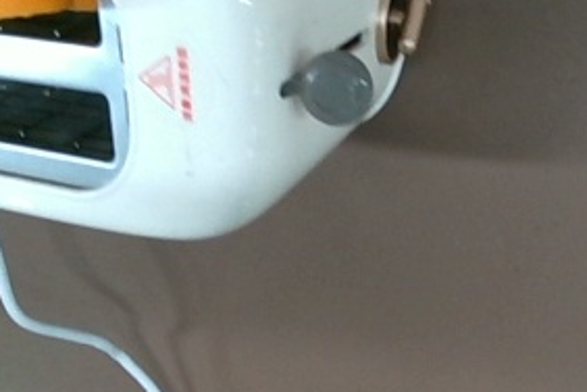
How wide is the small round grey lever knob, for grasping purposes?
0.9 inches
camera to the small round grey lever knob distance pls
10.2 inches
